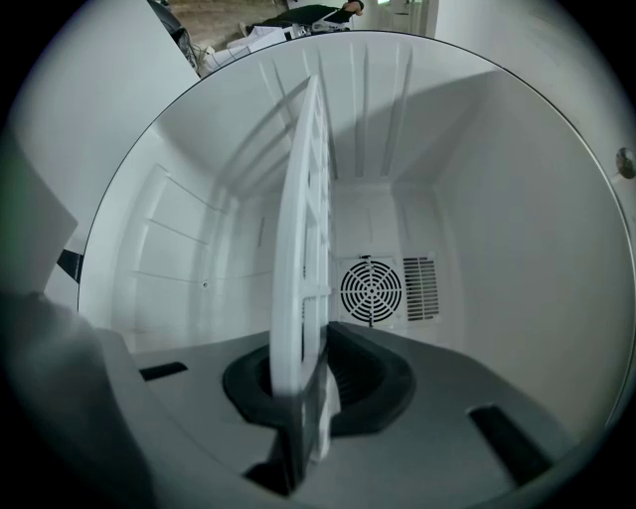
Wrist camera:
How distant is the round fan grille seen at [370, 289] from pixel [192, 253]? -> About 254mm
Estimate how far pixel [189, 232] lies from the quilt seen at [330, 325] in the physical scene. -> Not in this picture
